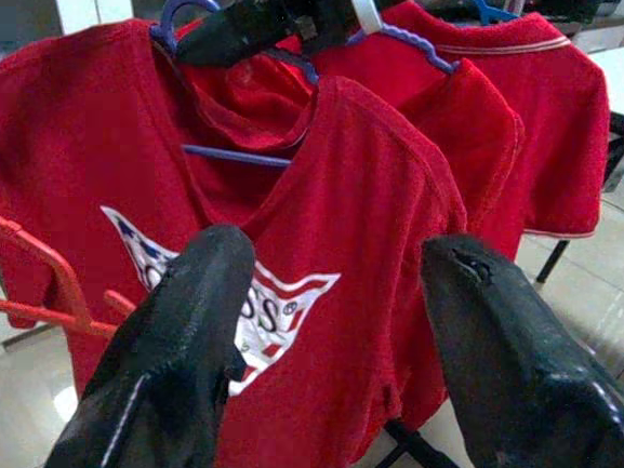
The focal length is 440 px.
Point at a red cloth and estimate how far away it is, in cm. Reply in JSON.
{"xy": [80, 122], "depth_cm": 30.4}
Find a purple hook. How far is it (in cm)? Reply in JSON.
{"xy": [161, 32], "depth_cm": 26.1}
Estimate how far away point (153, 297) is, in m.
0.072
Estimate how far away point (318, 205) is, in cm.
31.1
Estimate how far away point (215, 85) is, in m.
0.326
